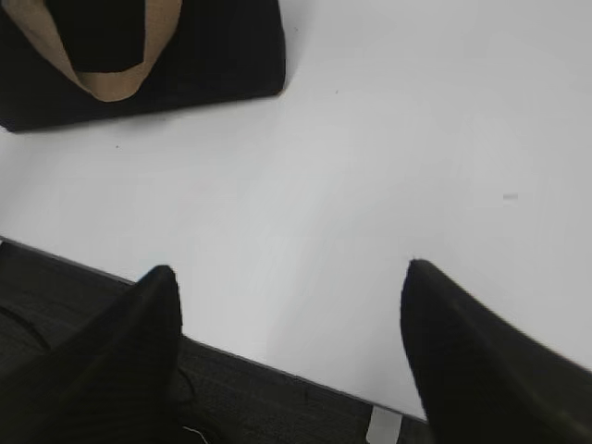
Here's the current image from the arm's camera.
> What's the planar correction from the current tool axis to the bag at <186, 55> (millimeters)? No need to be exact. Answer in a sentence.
Move 74 mm to the left and 34 mm up.
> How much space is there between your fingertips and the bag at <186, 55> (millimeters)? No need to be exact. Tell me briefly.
My estimate: 266 mm.
